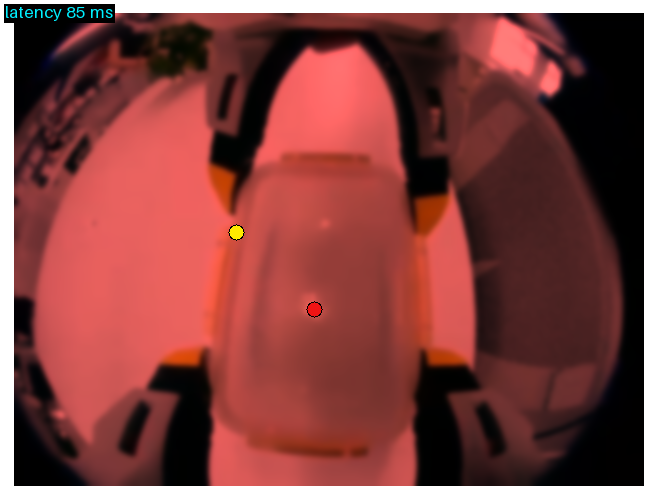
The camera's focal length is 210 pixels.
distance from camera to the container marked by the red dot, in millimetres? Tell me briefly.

Looks like 135 mm.

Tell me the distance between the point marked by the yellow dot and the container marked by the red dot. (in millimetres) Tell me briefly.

Approximately 73 mm.

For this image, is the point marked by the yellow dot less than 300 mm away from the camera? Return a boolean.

True

